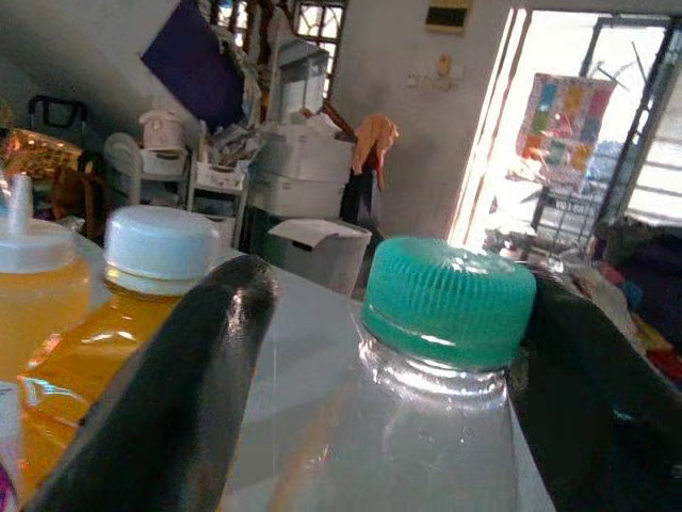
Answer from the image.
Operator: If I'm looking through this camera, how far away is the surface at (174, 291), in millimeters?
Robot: 119 millimeters
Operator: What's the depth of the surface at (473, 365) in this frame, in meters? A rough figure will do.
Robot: 0.08 meters
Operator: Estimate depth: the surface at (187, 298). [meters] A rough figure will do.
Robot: 0.07 meters
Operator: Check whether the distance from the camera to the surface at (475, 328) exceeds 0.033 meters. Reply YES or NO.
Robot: YES
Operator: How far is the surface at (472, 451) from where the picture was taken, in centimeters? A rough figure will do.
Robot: 8 centimeters
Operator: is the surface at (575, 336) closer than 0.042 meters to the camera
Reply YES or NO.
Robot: NO
